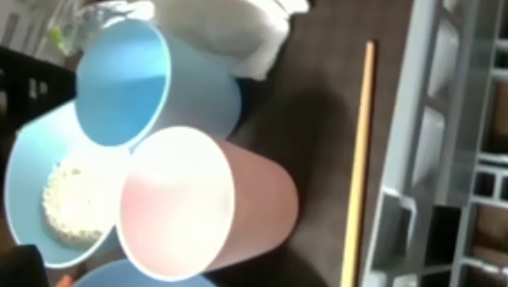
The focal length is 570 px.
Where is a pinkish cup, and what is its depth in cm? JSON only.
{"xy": [208, 199], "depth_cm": 30.8}
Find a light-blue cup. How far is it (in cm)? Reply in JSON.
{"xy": [141, 67], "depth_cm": 35.4}
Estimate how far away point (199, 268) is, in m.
0.273
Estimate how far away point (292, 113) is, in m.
0.365
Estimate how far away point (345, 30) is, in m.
0.362
